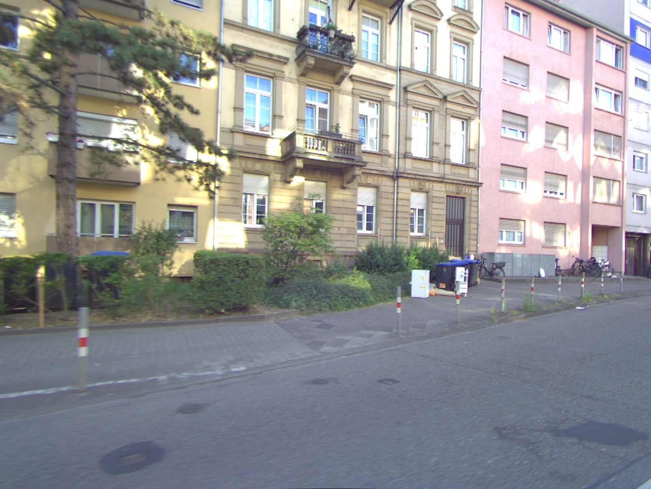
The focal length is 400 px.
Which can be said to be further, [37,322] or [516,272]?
[516,272]

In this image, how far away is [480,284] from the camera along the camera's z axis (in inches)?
646

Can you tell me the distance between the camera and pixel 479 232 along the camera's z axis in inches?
843

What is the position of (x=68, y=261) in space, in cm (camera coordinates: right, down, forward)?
(-460, 28, 729)

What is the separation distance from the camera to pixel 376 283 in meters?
12.4

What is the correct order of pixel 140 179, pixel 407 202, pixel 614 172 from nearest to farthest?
1. pixel 140 179
2. pixel 407 202
3. pixel 614 172

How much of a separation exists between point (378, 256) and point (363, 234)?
2.68 metres

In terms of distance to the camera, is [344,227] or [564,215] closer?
[344,227]

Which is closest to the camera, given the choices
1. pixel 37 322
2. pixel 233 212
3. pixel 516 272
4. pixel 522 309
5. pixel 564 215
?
pixel 37 322

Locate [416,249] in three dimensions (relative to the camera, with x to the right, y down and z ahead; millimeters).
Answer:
(3845, 193, 16776)

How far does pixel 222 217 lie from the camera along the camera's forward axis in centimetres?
1541

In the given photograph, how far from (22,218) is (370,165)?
13.0 m

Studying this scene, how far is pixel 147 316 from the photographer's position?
7803 millimetres

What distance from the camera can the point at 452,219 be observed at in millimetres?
20686

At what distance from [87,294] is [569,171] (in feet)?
87.4

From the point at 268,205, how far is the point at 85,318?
9.63 m

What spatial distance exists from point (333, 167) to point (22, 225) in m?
11.1

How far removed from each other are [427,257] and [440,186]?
4715mm

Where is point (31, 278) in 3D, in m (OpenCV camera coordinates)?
(-5.07, 0.56, 7.02)

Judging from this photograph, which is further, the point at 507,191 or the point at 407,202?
the point at 507,191

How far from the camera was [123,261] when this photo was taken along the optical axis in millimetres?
7665

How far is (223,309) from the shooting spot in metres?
8.39

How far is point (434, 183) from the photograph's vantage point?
1969 centimetres
